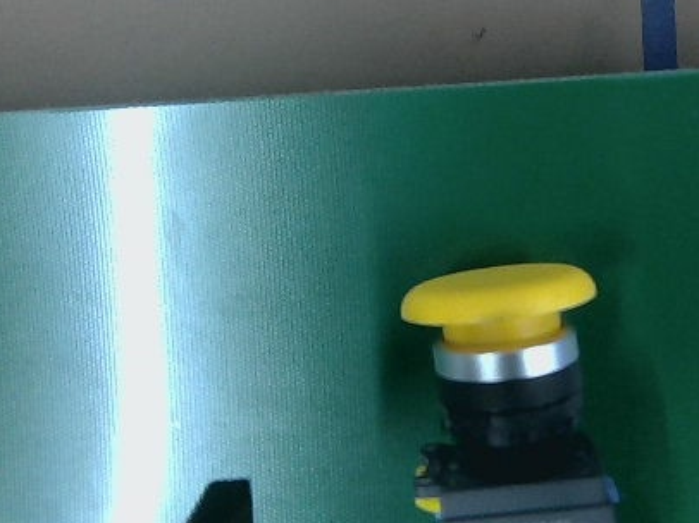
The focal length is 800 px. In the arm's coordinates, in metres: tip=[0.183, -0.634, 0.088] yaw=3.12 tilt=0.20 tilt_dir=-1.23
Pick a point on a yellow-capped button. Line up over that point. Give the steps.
Yellow-capped button: pixel (494, 308)
Spot straight below the gripper: (491, 494)
Error right in the picture ≈ 0.002 m
Error up in the picture ≈ 0.037 m
Picture right, in the arm's axes = (cos(yaw), sin(yaw)) = (cos(3.12), sin(3.12)) = (-1.000, 0.022)
Picture up, in the arm's axes = (-sin(yaw), cos(yaw)) = (-0.022, -1.000)
Move = error right × picture right + error up × picture up = 0.002 × (-1.000, 0.022) + 0.037 × (-0.022, -1.000) = (-0.003, -0.037) m
New position = tip + move = (0.183, -0.634) + (-0.003, -0.037) = (0.180, -0.671) m
Length of the move = √((-0.003)² + (-0.037)²) = 0.037 m
Lined up before moving (within 0.02 m)? 0.037 ≥ 0.02, so no
